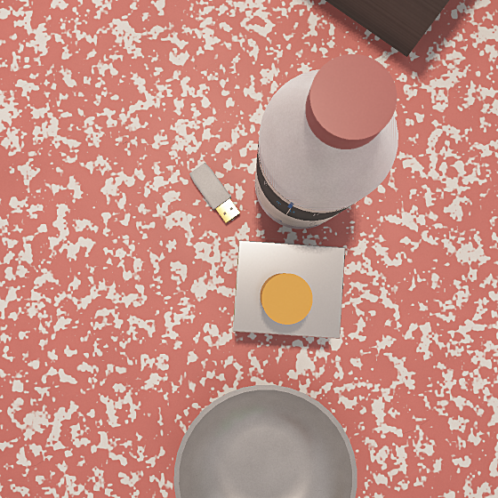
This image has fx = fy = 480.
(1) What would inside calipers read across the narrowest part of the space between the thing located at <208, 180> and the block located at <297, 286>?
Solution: around 1.7 centimetres
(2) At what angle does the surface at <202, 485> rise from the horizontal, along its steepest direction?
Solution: around 44 degrees
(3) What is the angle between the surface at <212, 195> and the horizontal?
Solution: around 1 degree
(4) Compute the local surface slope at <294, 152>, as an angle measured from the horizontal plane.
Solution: around 61 degrees
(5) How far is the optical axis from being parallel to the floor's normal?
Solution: around 3 degrees
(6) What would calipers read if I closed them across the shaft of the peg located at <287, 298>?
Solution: around 2.6 centimetres
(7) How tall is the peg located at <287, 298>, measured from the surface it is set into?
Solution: around 2.9 centimetres
